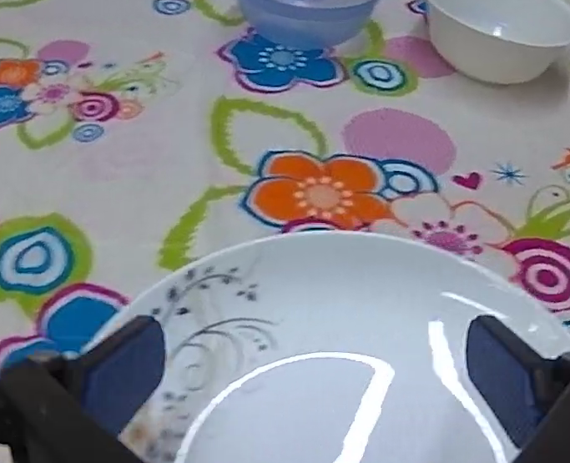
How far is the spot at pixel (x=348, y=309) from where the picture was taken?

Maybe 20.9 cm.

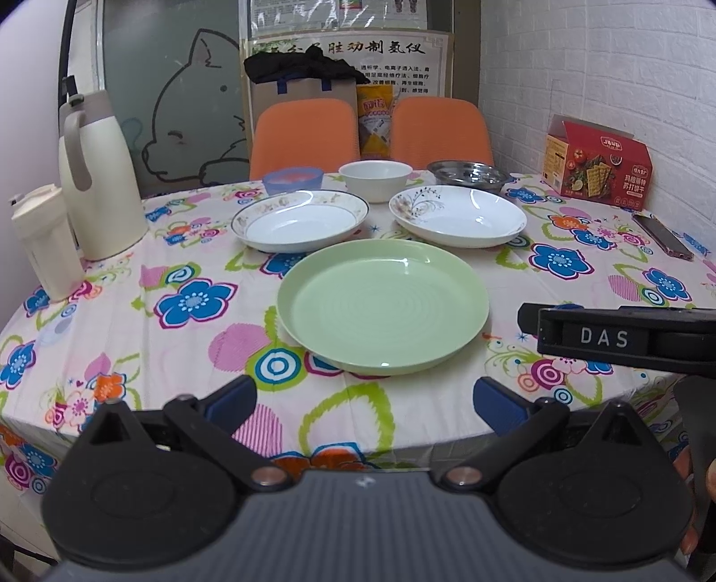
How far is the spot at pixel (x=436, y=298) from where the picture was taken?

Maybe 29.6 cm.

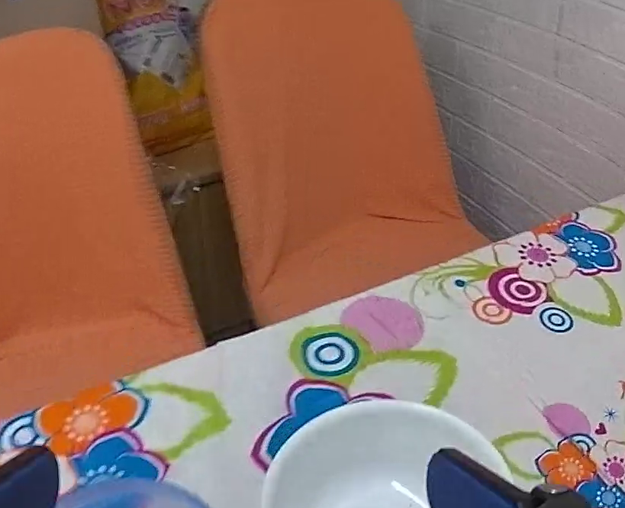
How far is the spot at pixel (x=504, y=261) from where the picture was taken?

Maybe 43.8 cm.

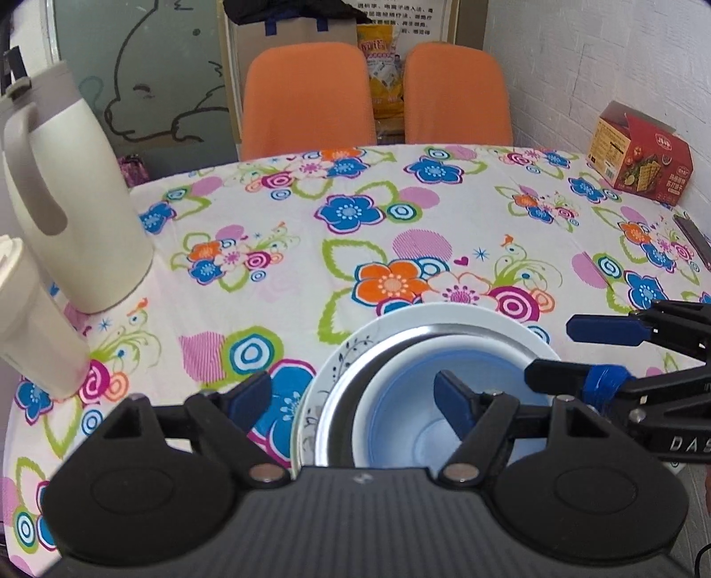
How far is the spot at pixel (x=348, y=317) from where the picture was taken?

Maybe 27.7 cm.

